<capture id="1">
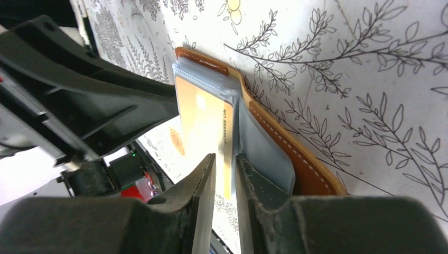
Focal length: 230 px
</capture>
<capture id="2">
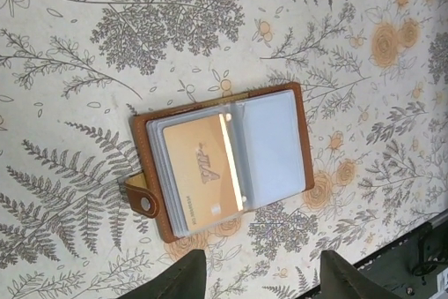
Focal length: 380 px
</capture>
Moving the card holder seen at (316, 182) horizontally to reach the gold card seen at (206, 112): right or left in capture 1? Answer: left
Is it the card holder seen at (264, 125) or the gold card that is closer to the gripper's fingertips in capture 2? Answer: gold card
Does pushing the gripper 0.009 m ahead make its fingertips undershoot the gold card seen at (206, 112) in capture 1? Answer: Yes.
